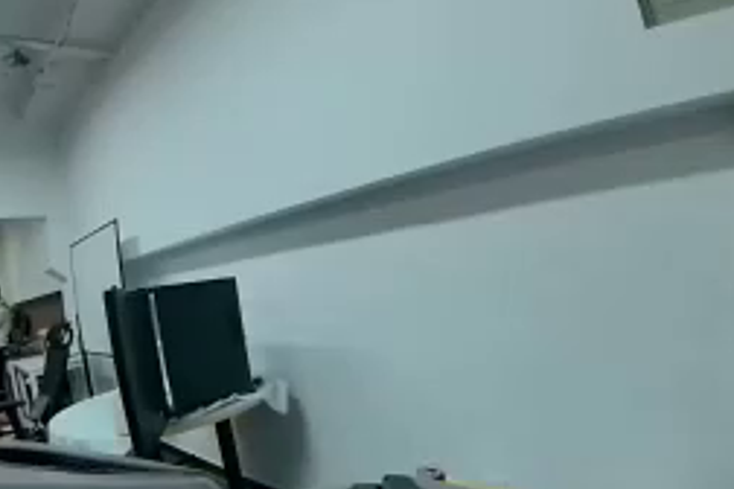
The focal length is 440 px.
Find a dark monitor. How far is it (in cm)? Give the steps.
Pixel: (196, 315)
Endpoints: (192, 284), (212, 402)
Apparent size = √((212 - 192)² + (402 - 284)²) = 120 px
Real size ≈ 44.9 cm
Depth = focal length · real size / apparent size = 440 · 44.9 / 120 = 164.6 cm
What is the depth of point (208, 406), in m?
1.522
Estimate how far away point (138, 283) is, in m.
2.892
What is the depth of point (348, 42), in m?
1.480
